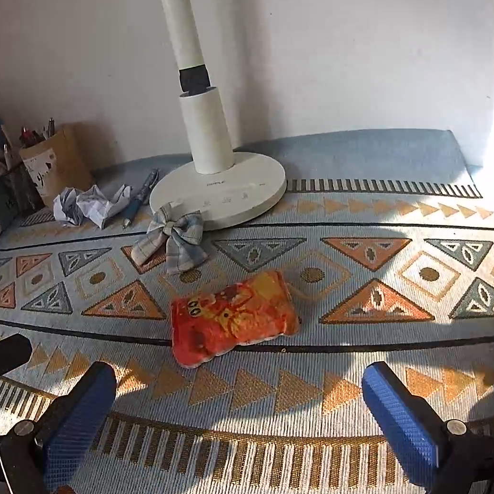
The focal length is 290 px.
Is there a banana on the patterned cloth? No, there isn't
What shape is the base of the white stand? The base of the white stand is round.
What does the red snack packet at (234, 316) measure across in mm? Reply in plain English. About 39 mm.
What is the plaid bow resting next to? The white stand's base
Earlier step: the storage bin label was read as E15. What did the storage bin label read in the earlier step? E15
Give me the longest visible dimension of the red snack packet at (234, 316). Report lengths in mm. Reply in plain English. I make the red snack packet at (234, 316) about 83 mm.
